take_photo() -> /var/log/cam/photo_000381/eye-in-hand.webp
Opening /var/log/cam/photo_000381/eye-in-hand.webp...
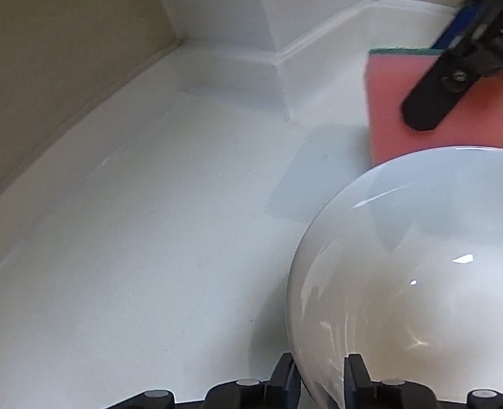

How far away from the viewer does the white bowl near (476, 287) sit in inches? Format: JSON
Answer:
{"value_in": 7.5}
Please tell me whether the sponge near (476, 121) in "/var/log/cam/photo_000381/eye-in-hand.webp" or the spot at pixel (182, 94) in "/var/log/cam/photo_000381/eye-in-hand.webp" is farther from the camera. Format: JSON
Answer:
{"value": "spot at pixel (182, 94) in \"/var/log/cam/photo_000381/eye-in-hand.webp\""}
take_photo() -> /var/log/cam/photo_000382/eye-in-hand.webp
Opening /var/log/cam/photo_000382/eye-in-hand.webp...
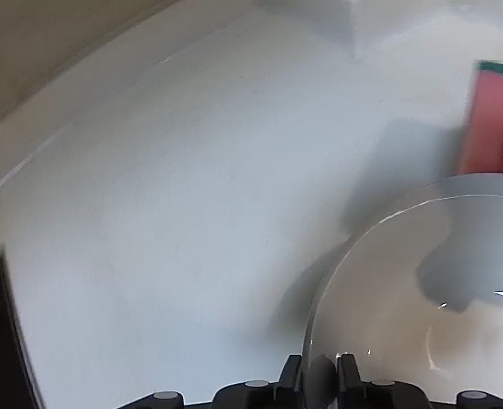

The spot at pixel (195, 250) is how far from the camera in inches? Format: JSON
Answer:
{"value_in": 11.0}
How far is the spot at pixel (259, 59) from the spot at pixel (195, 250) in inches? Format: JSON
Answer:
{"value_in": 7.8}
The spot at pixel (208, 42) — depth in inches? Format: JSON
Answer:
{"value_in": 16.9}
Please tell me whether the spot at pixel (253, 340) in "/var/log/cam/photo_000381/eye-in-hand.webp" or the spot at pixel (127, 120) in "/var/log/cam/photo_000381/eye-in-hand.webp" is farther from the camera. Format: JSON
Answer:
{"value": "spot at pixel (127, 120) in \"/var/log/cam/photo_000381/eye-in-hand.webp\""}
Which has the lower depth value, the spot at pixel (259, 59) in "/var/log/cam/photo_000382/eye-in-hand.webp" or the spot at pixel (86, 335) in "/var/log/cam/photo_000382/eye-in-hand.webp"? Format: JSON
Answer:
{"value": "spot at pixel (86, 335) in \"/var/log/cam/photo_000382/eye-in-hand.webp\""}
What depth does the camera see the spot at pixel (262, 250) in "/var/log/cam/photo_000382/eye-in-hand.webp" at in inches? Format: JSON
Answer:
{"value_in": 10.4}
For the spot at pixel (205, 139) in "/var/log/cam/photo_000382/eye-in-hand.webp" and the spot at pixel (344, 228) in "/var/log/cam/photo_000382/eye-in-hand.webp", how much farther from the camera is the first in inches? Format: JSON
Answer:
{"value_in": 3.2}
